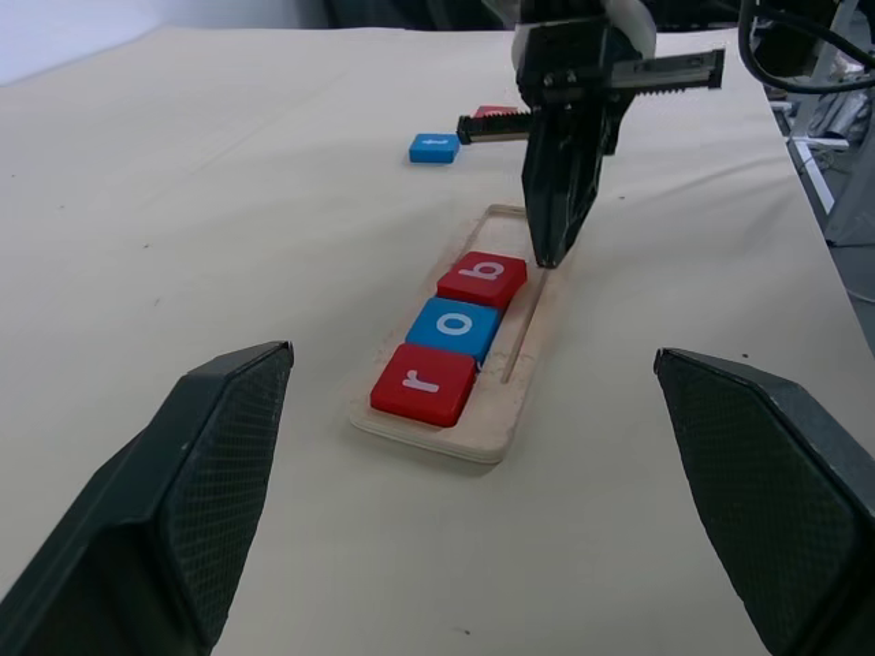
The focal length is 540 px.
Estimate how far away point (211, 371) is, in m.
0.078
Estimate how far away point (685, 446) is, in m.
0.091
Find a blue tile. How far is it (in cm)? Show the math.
Location: (447, 324)
Edge pixels: (419, 316), (493, 337)
Span in pixels = sqrt((493 - 419)**2 + (337 - 316)**2) = 77 px
True span ~ 2.9 cm
Distance = focal length * true span / span in pixels = 540 * 2.9 / 77 = 20.3 cm
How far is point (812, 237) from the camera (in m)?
0.261
